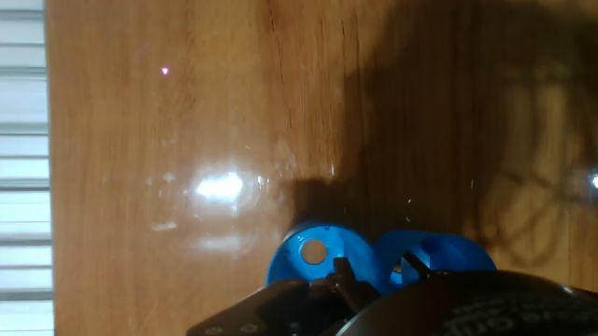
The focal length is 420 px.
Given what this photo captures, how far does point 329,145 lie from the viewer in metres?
0.357

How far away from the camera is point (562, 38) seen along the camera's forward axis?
0.366m

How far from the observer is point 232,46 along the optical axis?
34.9cm

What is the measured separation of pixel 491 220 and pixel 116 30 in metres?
0.353

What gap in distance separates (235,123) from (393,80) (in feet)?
0.453

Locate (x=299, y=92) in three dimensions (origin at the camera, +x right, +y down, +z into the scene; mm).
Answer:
(-5, -65, 354)

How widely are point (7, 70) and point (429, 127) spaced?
13.69 inches

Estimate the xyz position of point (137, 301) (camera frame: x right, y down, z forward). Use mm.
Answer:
(-139, 110, 352)

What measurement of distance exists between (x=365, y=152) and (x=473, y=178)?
0.097 meters

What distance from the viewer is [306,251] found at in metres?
0.360

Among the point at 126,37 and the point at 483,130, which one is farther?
the point at 483,130

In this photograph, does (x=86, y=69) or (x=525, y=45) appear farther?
(x=525, y=45)

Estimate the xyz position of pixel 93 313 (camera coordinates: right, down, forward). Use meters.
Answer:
(-0.174, 0.118, 0.351)

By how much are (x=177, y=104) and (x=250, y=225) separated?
0.117 meters

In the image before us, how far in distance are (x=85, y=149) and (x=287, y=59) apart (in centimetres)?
18.0

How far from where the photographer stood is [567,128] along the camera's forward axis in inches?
14.57

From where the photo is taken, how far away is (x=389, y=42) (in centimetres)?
35.7

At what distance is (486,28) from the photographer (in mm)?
362

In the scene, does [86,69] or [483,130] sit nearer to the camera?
[86,69]

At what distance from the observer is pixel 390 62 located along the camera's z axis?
0.358 meters

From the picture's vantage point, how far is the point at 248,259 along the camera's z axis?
35.7 centimetres
